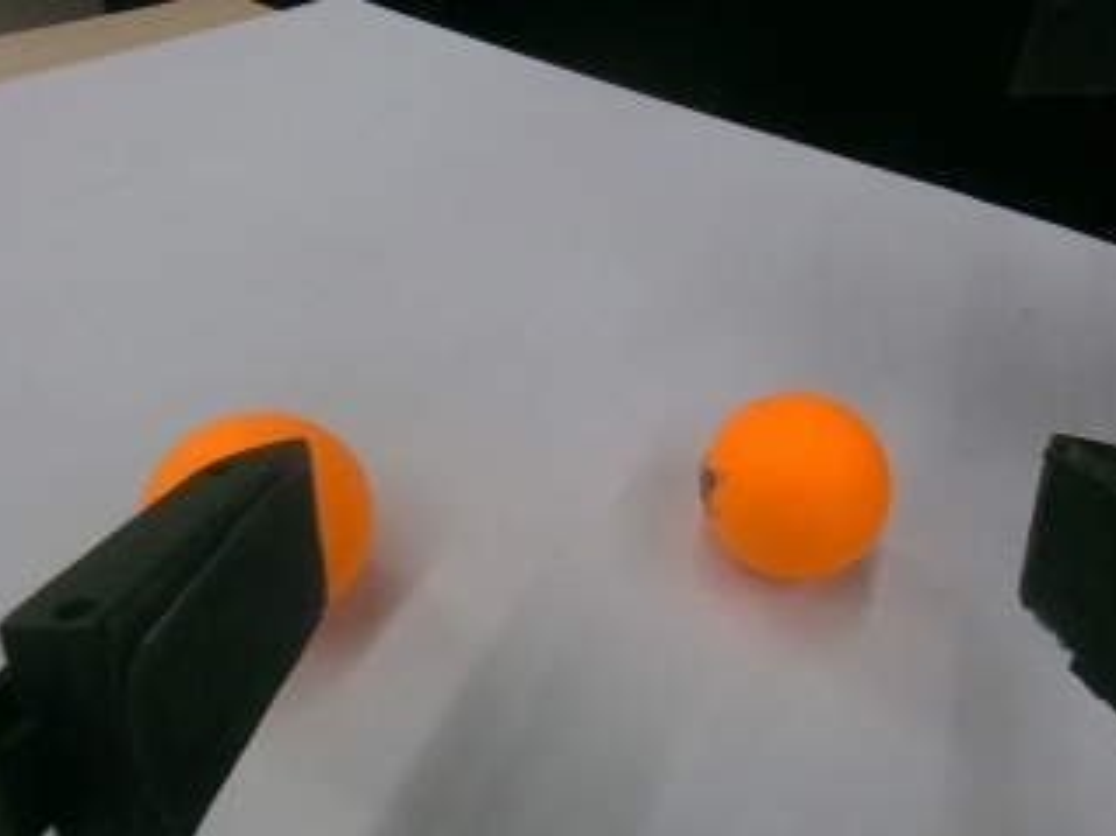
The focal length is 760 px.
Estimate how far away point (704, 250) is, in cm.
27.4
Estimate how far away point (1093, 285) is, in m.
0.30
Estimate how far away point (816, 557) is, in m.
0.15
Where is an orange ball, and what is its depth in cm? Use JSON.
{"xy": [799, 484], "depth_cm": 14.8}
